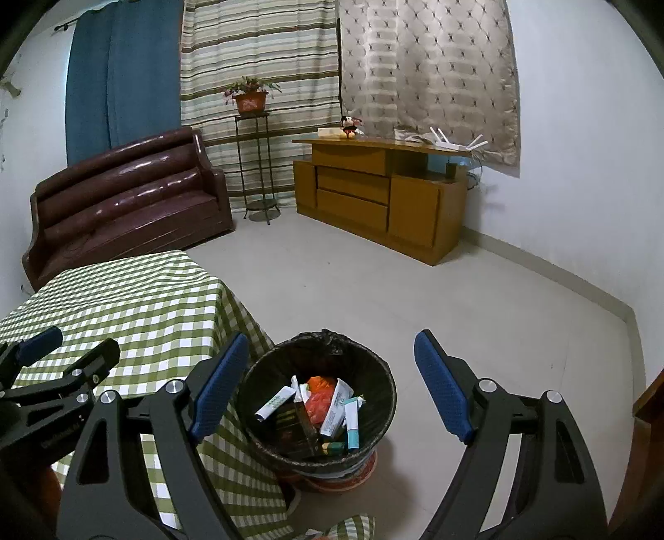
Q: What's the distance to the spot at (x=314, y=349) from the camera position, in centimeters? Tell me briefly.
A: Seen from the camera, the spot at (x=314, y=349) lies at a depth of 38.8 cm.
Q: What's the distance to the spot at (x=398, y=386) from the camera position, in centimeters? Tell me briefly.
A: Seen from the camera, the spot at (x=398, y=386) lies at a depth of 78.5 cm.
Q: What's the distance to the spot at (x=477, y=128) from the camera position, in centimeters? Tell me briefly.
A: Seen from the camera, the spot at (x=477, y=128) lies at a depth of 120.4 cm.
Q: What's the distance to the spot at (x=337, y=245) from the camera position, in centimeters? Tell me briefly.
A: Seen from the camera, the spot at (x=337, y=245) lies at a depth of 165.5 cm.
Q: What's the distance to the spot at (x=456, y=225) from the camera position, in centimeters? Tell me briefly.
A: Seen from the camera, the spot at (x=456, y=225) lies at a depth of 143.2 cm.
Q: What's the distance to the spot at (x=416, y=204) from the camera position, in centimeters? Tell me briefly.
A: Seen from the camera, the spot at (x=416, y=204) lies at a depth of 128.8 cm.
